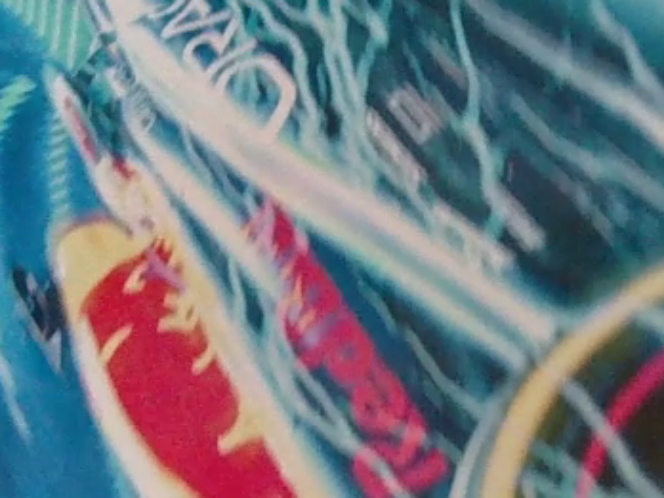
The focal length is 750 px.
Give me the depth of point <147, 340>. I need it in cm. about 24.3 centimetres
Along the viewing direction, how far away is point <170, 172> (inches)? about 10.5 inches
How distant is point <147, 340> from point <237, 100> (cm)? about 9.4 centimetres
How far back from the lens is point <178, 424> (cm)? about 23.4 centimetres
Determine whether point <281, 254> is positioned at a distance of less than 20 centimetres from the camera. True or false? false
